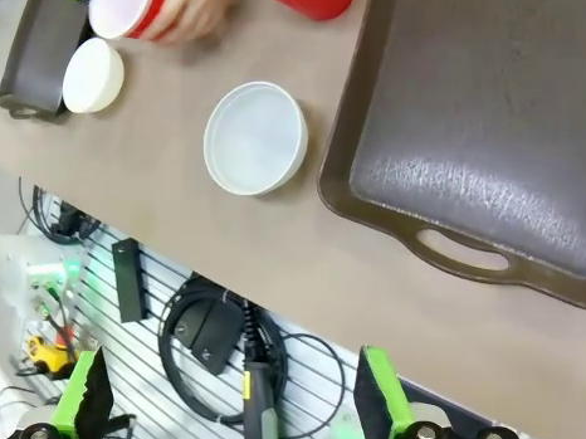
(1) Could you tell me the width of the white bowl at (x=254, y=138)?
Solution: About 11.1 centimeters
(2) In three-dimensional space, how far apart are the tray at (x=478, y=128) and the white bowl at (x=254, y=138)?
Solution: About 23.0 centimeters
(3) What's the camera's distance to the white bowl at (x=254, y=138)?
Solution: About 47.9 centimeters
